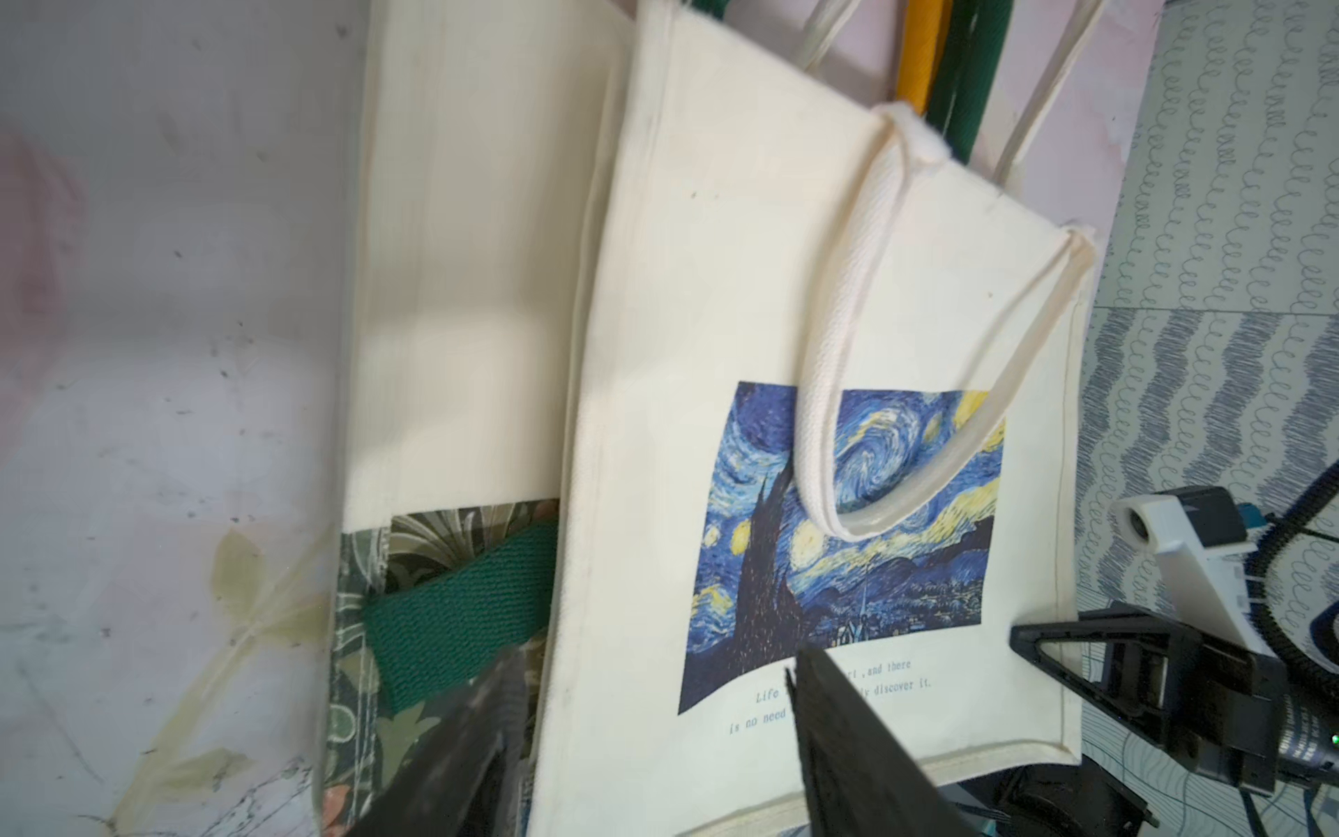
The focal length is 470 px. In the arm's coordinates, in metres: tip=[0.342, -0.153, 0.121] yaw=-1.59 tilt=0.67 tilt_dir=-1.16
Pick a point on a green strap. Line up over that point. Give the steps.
Green strap: at (458, 615)
Spot straight below the gripper: (534, 538)
Offset right in the picture ~ -0.024 m
Offset up in the picture ~ -0.018 m
Picture right, in the arm's axes = (cos(yaw), sin(yaw)) = (cos(-1.59), sin(-1.59)) = (-0.019, -1.000)
Picture up, in the arm's axes = (-sin(yaw), cos(yaw)) = (1.000, -0.019)
Move = offset right * picture right + offset up * picture up = -0.024 * (-0.019, -1.000) + (-0.018) * (1.000, -0.019) = (-0.018, 0.024) m
New position = tip + move = (0.342, -0.153) + (-0.018, 0.024) = (0.324, -0.129) m
Length of the move = sqrt((-0.018)**2 + 0.024**2) = 0.030 m
Lined up already (within 0.02 m)? 0.030 >= 0.02, so no
